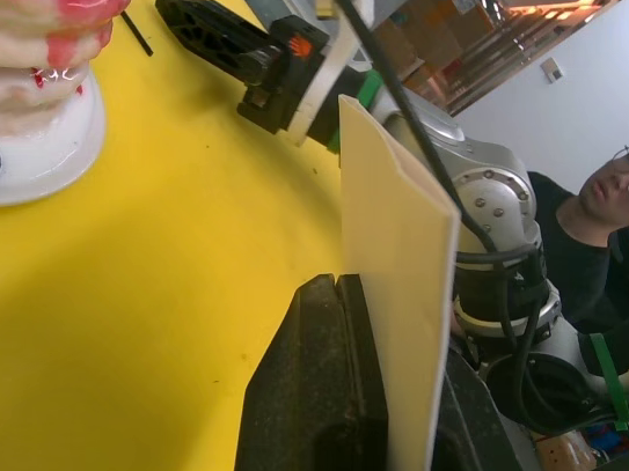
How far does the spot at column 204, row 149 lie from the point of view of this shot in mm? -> 240 mm
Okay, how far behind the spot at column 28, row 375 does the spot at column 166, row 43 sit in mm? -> 151 mm
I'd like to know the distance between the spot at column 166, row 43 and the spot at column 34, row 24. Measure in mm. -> 167 mm
